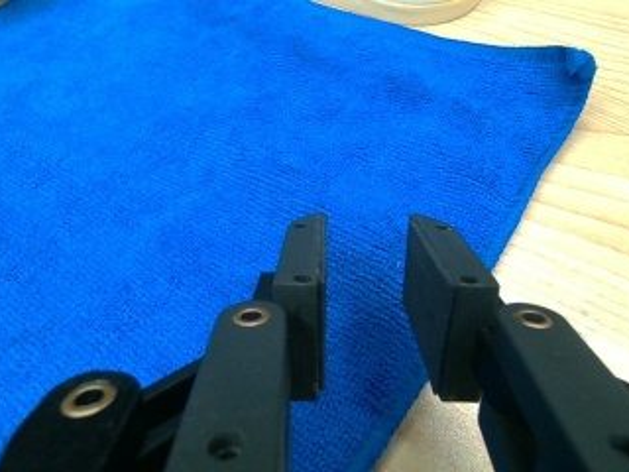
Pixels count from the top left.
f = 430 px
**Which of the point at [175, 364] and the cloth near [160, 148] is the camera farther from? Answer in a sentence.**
The cloth near [160, 148], it's more distant.

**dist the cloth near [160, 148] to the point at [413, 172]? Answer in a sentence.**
I get 10.2 centimeters.

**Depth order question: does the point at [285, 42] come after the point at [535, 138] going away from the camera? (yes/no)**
yes

